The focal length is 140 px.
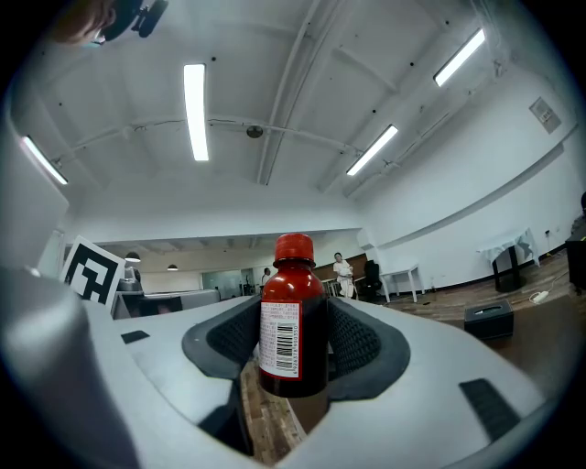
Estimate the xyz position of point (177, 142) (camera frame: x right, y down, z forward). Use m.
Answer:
(-2.292, -1.731, 1.962)

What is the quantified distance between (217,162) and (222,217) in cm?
128.9

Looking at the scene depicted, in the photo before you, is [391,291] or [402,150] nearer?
[402,150]

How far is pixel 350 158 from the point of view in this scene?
3146 mm

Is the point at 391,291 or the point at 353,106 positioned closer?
the point at 353,106

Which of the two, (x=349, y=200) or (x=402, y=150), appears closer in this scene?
(x=402, y=150)

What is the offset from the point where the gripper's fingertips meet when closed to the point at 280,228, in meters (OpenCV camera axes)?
(-0.309, -0.105, 3.111)

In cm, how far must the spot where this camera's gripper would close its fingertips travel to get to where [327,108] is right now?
298.7

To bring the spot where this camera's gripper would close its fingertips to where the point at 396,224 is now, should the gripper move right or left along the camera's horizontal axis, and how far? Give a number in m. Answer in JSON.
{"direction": "right", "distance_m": 2.820}

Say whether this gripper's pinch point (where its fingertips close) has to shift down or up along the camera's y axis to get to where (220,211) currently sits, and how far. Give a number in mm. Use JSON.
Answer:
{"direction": "up", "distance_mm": 486}

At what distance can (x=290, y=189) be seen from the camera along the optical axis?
3.775 m

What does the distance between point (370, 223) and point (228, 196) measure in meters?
4.142

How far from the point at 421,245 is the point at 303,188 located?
355.5 centimetres

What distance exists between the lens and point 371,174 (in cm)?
343.1

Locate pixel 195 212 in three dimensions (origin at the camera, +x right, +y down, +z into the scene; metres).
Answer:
(-2.130, -0.384, 2.623)

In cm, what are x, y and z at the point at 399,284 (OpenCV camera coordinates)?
(307.1, 156.6, 333.5)

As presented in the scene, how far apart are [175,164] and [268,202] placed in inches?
95.37

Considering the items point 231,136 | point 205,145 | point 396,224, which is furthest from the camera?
point 396,224

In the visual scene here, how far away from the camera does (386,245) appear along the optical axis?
12.141ft

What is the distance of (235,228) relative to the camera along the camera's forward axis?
111.45 inches

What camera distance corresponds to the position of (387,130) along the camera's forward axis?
5.727ft

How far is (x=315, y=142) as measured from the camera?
269.2cm

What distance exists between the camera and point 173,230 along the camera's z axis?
7.641 ft

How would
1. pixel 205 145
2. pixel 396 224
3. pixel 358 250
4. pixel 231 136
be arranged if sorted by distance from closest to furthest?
1. pixel 205 145
2. pixel 231 136
3. pixel 396 224
4. pixel 358 250

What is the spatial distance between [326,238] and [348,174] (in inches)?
150.74

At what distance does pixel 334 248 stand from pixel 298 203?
10.082ft

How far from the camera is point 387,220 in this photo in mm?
3541
